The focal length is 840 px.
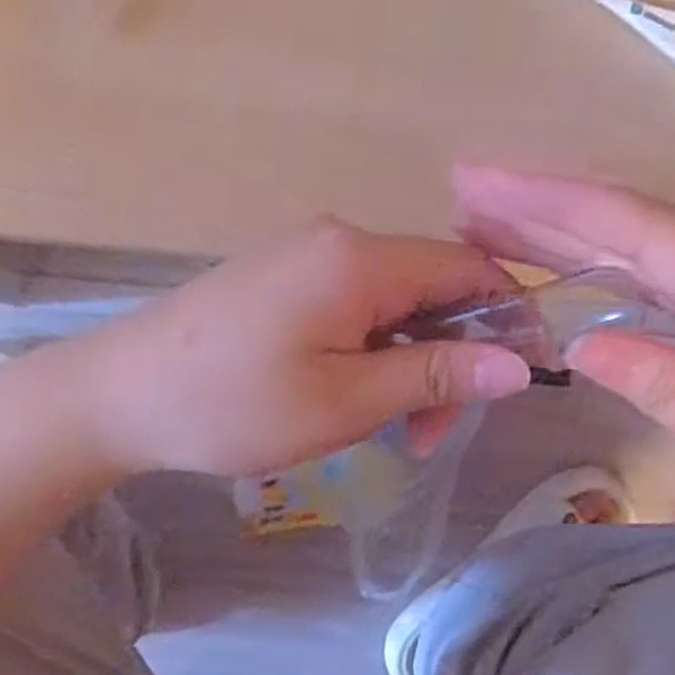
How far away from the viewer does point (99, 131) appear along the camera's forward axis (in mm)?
320

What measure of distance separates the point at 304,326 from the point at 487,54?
159 millimetres

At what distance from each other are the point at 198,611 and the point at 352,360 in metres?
0.58

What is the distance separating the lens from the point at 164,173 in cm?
32.4

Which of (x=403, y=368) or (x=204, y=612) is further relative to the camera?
(x=204, y=612)

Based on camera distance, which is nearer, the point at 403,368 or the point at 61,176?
the point at 403,368

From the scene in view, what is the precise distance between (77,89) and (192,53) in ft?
0.14

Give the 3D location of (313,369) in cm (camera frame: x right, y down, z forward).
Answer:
(-0.6, 0.9, 23.4)

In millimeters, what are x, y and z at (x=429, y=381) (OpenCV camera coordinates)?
(26, 13, 237)

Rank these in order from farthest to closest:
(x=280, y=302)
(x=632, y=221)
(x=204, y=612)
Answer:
(x=204, y=612) > (x=280, y=302) > (x=632, y=221)

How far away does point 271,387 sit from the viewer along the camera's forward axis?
0.23 m

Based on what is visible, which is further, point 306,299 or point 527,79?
point 527,79

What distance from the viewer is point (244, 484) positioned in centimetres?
73.6

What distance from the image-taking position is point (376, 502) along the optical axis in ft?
2.44

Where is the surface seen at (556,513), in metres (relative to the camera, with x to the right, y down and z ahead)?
(0.195, 0.156, 0.724)

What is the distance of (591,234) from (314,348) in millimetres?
79

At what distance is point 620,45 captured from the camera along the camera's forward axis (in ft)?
1.07

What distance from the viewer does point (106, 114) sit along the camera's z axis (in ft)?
1.05

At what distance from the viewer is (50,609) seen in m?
0.36

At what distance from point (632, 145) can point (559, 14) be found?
0.189 feet

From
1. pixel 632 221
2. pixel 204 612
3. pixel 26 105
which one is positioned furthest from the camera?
pixel 204 612

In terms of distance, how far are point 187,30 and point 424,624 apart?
0.56 meters

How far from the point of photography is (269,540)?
74.5cm
